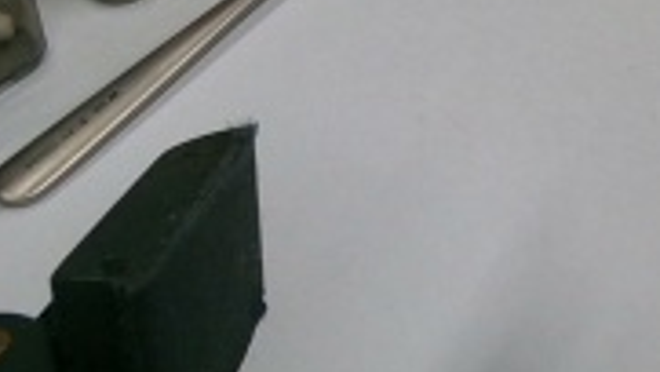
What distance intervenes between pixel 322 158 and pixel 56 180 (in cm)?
6.3

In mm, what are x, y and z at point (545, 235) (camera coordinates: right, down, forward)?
(54, 12, 194)

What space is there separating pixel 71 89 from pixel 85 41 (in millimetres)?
19

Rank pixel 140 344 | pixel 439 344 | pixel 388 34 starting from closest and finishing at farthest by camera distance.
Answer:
pixel 140 344, pixel 439 344, pixel 388 34

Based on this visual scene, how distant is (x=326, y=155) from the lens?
207 millimetres

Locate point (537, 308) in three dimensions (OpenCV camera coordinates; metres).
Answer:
(0.048, 0.028, 0.181)

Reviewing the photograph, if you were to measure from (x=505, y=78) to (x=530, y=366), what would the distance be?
9.2cm

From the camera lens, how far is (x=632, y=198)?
202 millimetres

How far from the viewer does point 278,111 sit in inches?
8.50

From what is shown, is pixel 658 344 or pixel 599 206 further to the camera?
pixel 599 206

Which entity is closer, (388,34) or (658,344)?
(658,344)

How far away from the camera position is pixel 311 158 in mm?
206

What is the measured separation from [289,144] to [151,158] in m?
0.03

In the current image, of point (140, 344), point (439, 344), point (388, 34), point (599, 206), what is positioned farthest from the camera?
point (388, 34)

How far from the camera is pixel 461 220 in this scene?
7.73 inches

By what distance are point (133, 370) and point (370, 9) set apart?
187 millimetres

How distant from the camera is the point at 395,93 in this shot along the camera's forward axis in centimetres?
22.3

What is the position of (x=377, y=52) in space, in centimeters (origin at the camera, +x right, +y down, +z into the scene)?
(1.4, -3.9, 23.3)

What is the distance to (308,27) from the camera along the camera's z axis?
238mm

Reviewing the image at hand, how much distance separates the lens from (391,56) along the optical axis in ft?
0.76

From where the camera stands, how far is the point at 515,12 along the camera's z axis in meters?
0.25

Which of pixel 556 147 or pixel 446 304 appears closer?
pixel 446 304

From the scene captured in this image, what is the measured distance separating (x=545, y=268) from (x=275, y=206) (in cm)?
6.7
